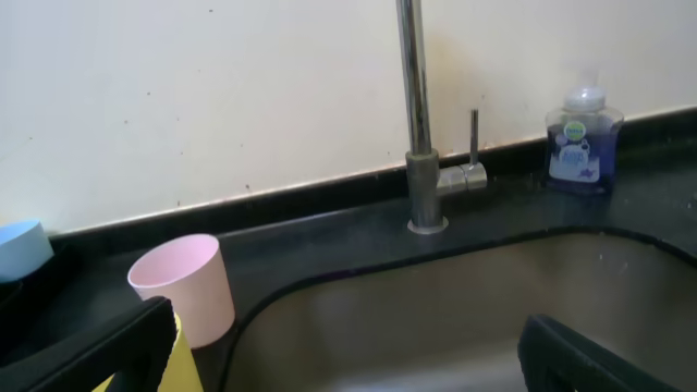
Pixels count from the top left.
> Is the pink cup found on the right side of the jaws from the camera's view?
No
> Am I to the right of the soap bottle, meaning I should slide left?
No
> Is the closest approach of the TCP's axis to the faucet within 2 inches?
No
